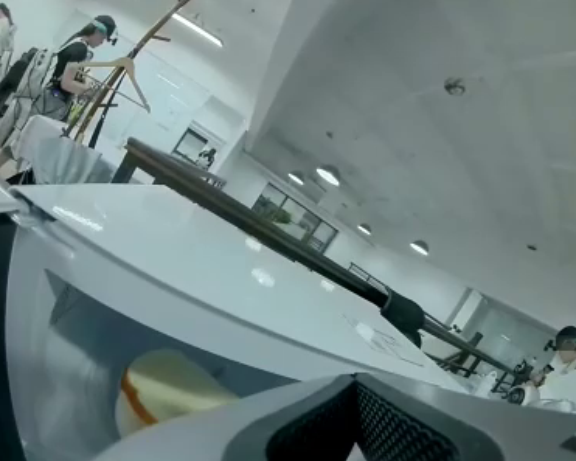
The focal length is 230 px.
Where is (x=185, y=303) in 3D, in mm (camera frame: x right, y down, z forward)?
(-61, 40, 132)

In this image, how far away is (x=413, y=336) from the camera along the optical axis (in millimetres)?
944

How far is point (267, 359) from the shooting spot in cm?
14.9

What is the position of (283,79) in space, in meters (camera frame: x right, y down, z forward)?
(-0.097, -1.450, 2.146)

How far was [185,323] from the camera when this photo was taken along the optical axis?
0.439 feet

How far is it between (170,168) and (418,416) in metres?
0.935

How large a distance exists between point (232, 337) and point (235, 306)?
0.068ft

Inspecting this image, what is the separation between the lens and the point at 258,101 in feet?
9.715

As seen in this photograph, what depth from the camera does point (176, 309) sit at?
0.431ft

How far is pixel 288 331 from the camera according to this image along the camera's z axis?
158mm

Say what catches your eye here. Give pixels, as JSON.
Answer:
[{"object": "food", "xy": [166, 391]}]

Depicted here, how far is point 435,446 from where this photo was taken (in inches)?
1.72

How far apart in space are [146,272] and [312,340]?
120 millimetres

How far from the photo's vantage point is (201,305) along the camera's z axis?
0.441 feet
